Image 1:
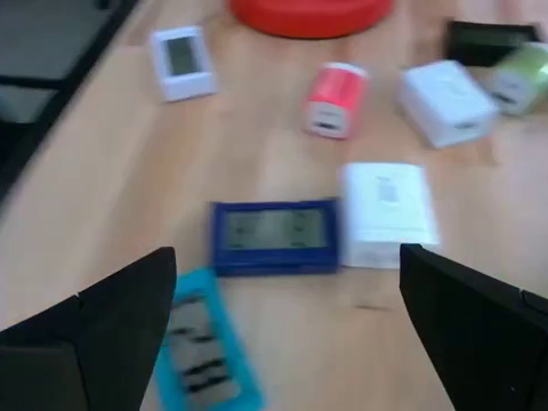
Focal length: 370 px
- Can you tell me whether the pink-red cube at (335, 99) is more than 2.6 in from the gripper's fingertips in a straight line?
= Yes.
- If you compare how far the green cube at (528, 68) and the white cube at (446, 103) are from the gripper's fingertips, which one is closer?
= white cube
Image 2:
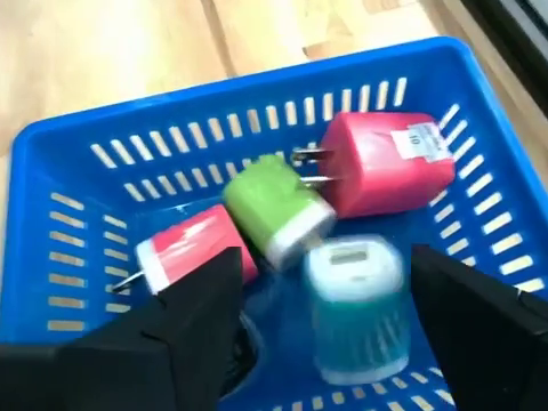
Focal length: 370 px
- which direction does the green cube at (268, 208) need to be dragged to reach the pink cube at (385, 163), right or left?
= right
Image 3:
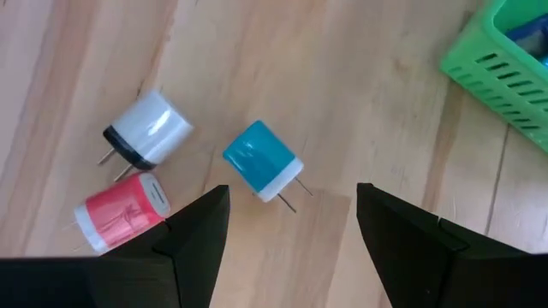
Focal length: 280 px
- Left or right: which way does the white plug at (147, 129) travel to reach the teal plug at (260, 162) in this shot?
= right
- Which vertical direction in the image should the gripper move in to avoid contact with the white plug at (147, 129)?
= down
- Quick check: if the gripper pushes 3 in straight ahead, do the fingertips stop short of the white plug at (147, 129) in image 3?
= No.
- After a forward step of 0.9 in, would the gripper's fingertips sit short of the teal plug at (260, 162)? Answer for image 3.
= Yes.
